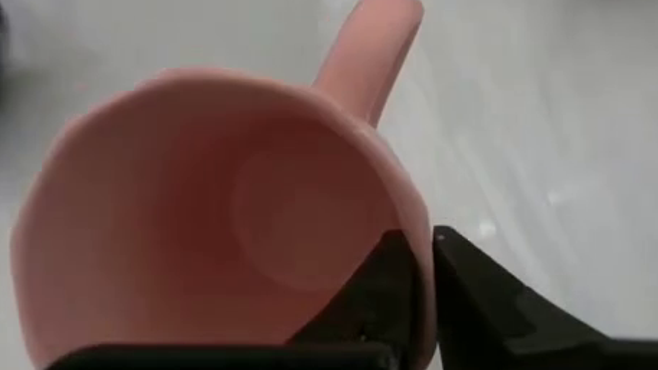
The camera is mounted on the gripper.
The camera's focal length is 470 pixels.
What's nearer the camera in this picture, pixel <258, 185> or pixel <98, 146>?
pixel <98, 146>
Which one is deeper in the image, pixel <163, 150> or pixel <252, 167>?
pixel <252, 167>
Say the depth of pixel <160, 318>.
approx. 127mm
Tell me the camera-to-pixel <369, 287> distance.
approx. 75mm
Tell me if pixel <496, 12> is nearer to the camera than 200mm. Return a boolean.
false
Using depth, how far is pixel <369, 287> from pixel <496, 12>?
approx. 258mm
